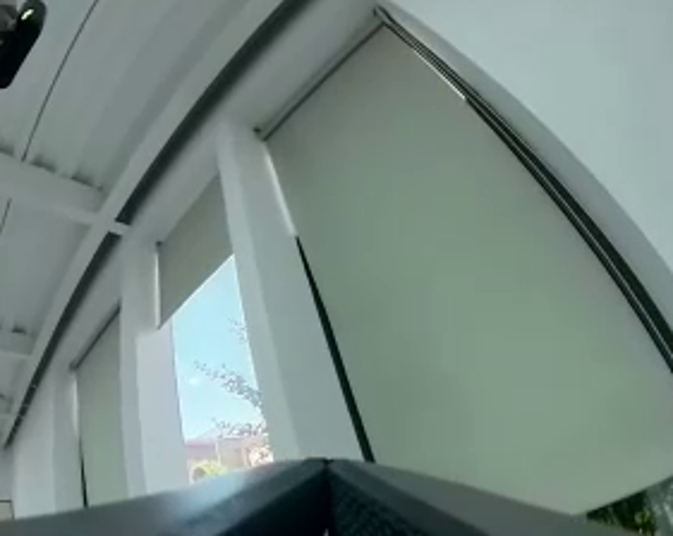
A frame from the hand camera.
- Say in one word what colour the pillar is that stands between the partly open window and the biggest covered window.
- White
- The blind @ (484, 300) — depth? [millimeters] No need to be exact.
- approx. 792 millimetres
- what depth is the spot at pixel (473, 271) at
[millimeters] No need to be exact.
- approx. 826 millimetres
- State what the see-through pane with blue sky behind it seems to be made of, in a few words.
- Clear glass
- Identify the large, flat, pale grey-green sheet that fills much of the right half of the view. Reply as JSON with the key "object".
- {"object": "roller blind"}
